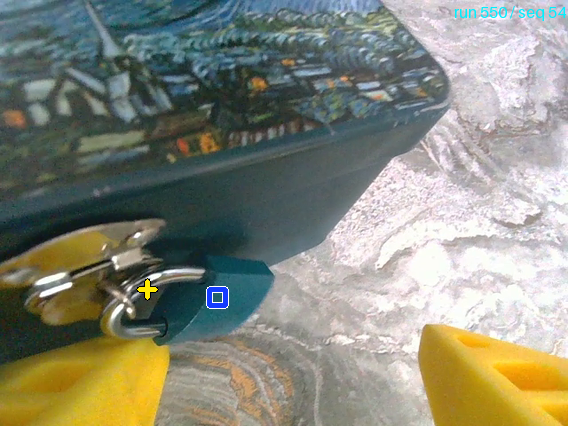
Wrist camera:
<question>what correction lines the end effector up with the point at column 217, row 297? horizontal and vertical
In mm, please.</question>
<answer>Left: 18mm, up: 19mm</answer>
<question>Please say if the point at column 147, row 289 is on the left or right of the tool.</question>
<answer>Left</answer>
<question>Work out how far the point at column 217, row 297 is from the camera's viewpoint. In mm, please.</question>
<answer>80mm</answer>
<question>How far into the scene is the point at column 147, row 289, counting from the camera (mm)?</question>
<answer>66mm</answer>
